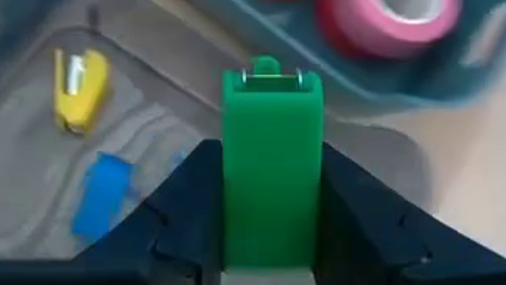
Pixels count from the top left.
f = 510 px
Prompt: Suppose the robot picks up the green stapler at pixel (x=273, y=140), then the yellow stapler at pixel (x=80, y=89). Which way does its hand move between the picks, right or left?
Response: Left

Prompt: If you listed the objects in the order a Hebrew reader scans a line, which comes first, the yellow stapler at pixel (x=80, y=89) or the green stapler at pixel (x=273, y=140)?
Response: The green stapler

